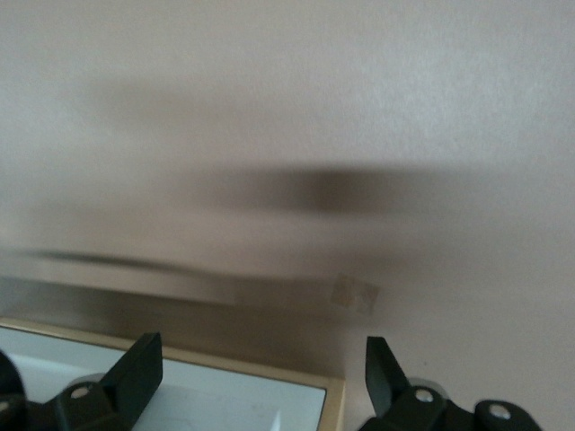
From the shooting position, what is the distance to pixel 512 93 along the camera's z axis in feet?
0.608

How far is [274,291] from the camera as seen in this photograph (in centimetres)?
25.1

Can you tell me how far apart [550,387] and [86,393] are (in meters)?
0.252

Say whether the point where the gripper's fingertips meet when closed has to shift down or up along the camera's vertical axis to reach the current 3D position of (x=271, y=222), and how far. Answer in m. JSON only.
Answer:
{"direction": "up", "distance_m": 0.056}

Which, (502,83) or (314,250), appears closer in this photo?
(502,83)

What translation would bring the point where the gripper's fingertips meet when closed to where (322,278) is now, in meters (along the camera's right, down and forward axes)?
(0.034, -0.017, 0.075)

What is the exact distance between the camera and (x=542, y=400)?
215 millimetres

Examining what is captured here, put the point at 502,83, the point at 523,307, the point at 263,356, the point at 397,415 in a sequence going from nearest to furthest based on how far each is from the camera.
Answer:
the point at 397,415 < the point at 502,83 < the point at 523,307 < the point at 263,356

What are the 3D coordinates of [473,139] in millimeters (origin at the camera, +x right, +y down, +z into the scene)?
(104, -44, 195)

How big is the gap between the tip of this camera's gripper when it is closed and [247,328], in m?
0.105

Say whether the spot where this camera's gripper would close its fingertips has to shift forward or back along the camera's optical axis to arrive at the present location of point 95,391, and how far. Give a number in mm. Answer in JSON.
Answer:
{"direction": "back", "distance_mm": 56}

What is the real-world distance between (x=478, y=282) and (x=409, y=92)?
12.1 centimetres

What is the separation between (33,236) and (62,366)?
117 millimetres

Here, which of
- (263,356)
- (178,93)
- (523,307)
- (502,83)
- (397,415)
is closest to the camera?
(397,415)

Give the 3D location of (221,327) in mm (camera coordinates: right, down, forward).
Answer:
(-53, 86, 270)

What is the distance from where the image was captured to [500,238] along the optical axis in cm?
20.2

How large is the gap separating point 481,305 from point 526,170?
3.35 inches

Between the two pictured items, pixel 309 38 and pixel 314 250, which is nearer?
pixel 309 38

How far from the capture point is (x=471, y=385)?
0.226 meters

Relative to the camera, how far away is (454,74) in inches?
7.53

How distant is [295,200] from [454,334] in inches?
5.28

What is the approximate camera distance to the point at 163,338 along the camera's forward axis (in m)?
0.289

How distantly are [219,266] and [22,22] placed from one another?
0.237 meters

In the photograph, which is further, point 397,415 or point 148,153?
point 148,153

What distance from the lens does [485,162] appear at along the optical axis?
0.643ft

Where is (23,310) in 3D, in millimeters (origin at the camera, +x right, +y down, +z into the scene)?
(-254, 89, 328)

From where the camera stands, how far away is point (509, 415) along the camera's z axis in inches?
3.63
